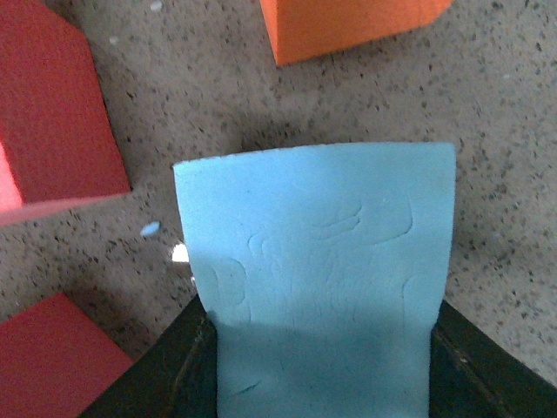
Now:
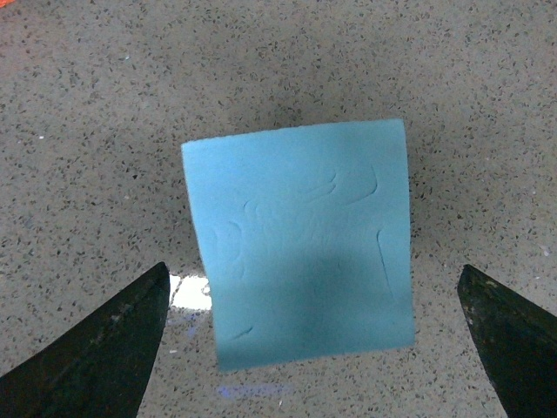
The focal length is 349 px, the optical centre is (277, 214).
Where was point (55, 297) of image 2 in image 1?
out of view
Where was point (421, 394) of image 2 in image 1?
out of view
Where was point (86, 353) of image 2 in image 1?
on the gripper
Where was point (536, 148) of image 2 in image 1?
out of view
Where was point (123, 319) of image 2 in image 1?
on the gripper
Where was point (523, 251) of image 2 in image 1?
out of view
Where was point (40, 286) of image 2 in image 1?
out of view
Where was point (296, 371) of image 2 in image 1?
out of view
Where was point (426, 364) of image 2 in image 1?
out of view
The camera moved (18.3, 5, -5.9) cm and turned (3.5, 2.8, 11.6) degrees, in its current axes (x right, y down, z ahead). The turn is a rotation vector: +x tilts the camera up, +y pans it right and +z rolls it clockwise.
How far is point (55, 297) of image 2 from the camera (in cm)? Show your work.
Match in image 1: out of view, so can't triangulate
Depth ≈ 19.6 cm
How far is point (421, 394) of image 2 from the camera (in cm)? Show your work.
Match in image 1: out of view, so can't triangulate
Depth ≈ 21.4 cm
